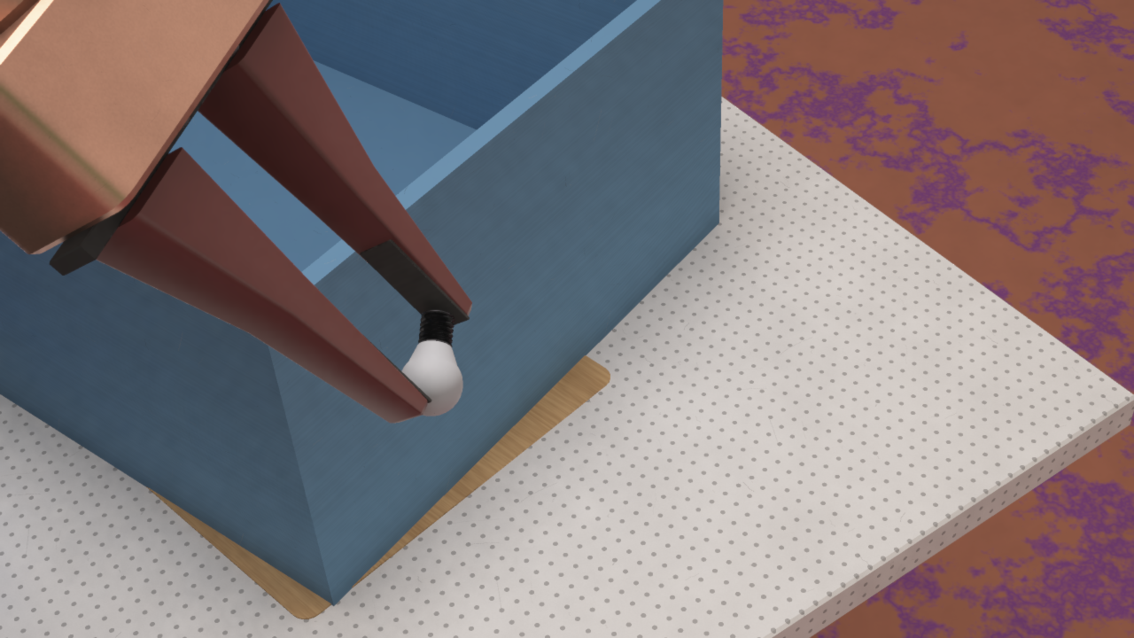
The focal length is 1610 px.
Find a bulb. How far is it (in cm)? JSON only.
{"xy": [436, 362], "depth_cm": 53.8}
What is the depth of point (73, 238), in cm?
45.7
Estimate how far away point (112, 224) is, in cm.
45.6
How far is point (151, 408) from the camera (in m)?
0.903
